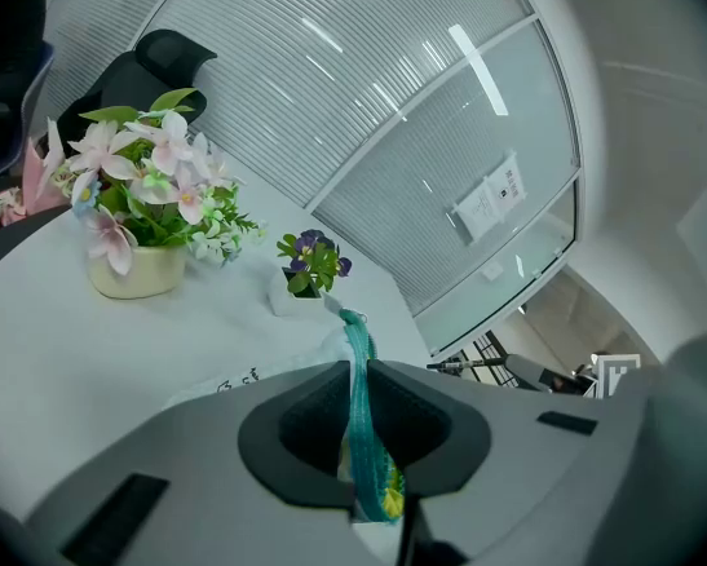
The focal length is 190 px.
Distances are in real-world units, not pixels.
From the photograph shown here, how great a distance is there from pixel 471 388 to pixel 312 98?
0.854m

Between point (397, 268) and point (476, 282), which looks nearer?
point (397, 268)

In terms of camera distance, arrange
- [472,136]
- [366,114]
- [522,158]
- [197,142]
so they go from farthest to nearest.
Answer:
[522,158]
[472,136]
[366,114]
[197,142]

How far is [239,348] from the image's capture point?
0.241 metres

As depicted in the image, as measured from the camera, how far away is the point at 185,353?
18.1 centimetres

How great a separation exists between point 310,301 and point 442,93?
3.079 feet

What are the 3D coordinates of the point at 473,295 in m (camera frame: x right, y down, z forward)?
(1.106, 0.127, 1.636)

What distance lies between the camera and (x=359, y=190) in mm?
790

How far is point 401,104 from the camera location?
567 mm

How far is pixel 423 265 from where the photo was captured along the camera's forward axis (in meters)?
1.136

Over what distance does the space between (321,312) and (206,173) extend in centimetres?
34.0

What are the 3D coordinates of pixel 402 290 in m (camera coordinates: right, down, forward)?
(0.317, 0.048, 1.243)

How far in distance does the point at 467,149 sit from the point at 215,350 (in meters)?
1.116

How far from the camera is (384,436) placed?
0.307 ft

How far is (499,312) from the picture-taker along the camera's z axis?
1728mm

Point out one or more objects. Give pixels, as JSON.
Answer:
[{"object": "pouch", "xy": [362, 419]}]

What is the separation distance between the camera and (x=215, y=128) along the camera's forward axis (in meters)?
0.507

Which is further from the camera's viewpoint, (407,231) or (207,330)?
(407,231)
